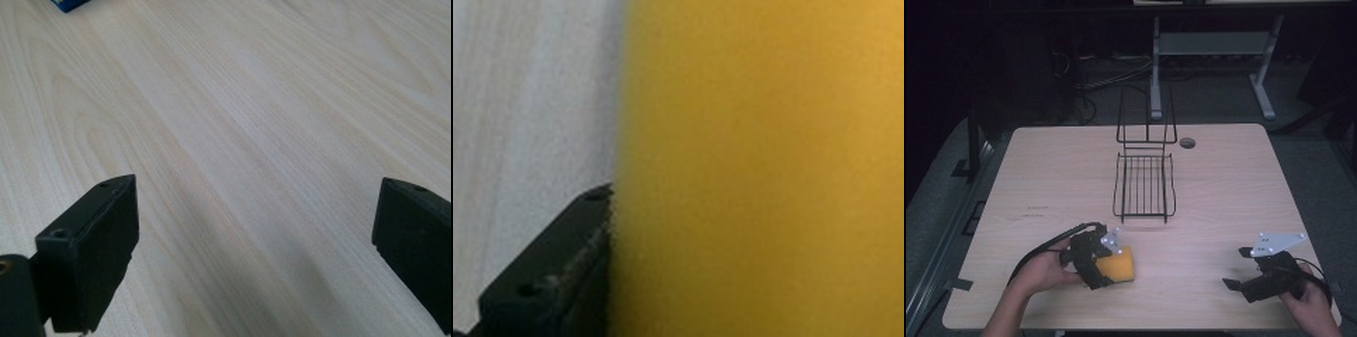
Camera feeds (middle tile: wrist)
depth to point <654, 88> - 74 millimetres
the yellow sponge @ <893, 178> range from camera - 65 millimetres
point <800, 74> range from camera - 67 millimetres
point <512, 164> vs point <730, 24> closest - Point <730, 24>
